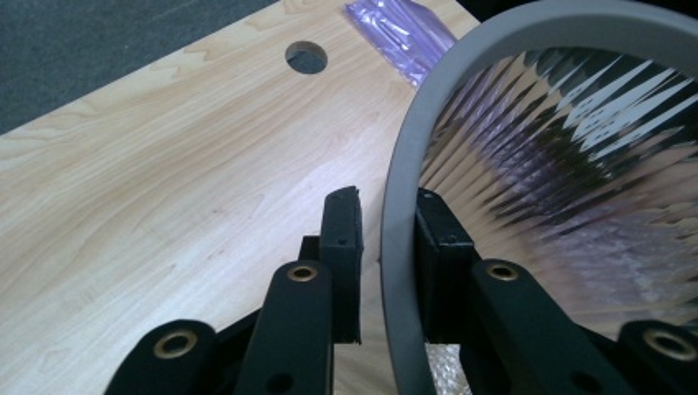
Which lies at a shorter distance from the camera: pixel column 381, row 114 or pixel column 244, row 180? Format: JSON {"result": "pixel column 244, row 180"}
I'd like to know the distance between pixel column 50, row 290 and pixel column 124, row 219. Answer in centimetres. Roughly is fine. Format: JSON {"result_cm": 7}
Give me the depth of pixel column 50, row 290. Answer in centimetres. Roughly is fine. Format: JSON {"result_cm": 28}
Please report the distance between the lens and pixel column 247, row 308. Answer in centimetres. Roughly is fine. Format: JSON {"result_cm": 30}
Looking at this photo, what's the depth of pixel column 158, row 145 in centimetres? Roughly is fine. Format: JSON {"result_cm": 34}
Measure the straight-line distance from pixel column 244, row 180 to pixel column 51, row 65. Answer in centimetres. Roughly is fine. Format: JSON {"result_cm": 108}
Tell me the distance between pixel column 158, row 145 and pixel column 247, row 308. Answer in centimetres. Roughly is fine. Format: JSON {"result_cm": 18}
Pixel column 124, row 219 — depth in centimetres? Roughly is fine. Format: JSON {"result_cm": 31}
